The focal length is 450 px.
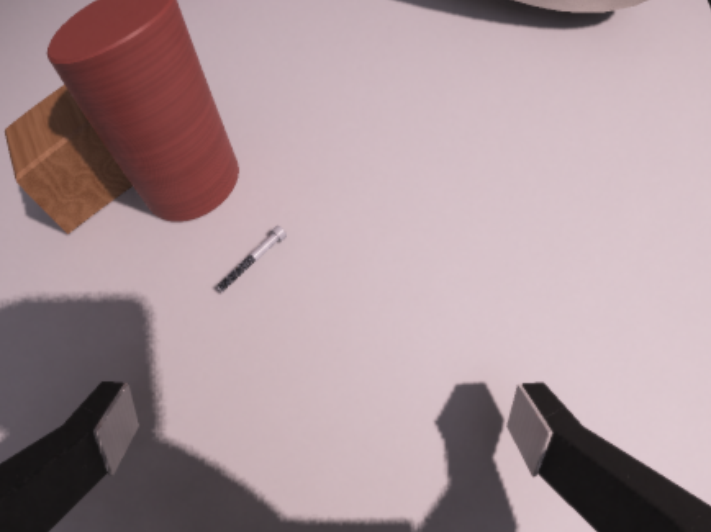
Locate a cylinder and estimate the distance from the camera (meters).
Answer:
(148, 99), 0.097 meters

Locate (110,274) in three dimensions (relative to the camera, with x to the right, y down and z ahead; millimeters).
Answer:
(-81, 2, 134)

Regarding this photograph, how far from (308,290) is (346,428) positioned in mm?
41

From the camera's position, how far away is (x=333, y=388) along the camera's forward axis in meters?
0.114

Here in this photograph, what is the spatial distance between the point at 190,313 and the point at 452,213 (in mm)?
86

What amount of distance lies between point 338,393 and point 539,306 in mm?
63

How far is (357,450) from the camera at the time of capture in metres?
0.106

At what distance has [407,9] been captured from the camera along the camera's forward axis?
0.649 feet

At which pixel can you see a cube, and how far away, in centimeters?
(63,161), 12.1 centimeters

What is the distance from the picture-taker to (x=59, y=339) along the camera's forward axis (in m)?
0.123

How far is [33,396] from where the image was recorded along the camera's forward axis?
11.4 cm

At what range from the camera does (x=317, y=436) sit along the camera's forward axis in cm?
10.8

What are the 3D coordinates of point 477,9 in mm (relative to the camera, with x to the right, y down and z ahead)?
(63, -131, 198)

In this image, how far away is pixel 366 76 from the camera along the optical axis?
0.172 m

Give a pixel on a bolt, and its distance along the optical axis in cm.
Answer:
(253, 257), 13.0 cm

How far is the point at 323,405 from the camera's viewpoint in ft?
0.368
